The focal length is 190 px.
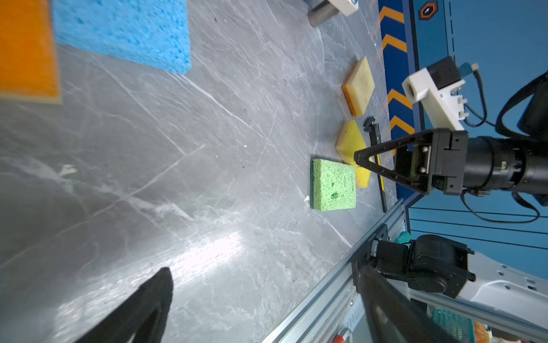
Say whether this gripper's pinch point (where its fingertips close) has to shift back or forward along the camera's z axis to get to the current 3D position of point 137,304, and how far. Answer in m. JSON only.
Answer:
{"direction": "back", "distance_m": 0.025}

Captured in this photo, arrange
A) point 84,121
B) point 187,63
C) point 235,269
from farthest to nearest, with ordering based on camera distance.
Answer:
point 235,269
point 187,63
point 84,121

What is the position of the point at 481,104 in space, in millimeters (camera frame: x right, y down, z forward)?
(566, -156, 506)

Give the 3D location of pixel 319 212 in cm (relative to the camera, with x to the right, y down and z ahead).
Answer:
(8.3, 6.4, 30.2)

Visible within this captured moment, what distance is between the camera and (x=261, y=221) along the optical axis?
219 millimetres

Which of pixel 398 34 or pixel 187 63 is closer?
pixel 187 63

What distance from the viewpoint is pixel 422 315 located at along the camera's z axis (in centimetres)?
6.4

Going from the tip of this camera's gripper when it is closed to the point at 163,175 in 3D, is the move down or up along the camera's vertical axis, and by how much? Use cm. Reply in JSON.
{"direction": "up", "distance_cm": 4.6}

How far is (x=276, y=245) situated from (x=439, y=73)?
0.898 feet

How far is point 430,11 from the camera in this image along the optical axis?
548 millimetres

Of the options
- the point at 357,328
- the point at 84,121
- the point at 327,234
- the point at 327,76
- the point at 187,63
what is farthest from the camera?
the point at 357,328

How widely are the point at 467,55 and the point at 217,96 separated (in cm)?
69.9

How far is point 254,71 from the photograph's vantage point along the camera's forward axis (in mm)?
223

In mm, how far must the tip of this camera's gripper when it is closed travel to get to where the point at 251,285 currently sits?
130

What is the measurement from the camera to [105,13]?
12.0cm

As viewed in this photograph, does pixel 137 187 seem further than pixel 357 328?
No

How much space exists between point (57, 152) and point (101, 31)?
2.91 inches

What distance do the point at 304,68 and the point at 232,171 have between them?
197 millimetres

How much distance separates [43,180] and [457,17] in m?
0.849

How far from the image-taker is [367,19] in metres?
0.504

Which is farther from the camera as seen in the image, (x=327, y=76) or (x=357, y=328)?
(x=357, y=328)

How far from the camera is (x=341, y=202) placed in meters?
0.309

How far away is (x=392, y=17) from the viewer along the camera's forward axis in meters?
0.608

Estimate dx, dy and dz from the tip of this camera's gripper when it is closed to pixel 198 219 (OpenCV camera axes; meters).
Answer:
(-0.060, -0.008, 0.076)

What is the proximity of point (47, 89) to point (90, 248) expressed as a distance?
89 mm

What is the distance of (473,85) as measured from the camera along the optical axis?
20.05 inches

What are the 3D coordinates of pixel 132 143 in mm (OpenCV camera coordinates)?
(-98, -17, 140)
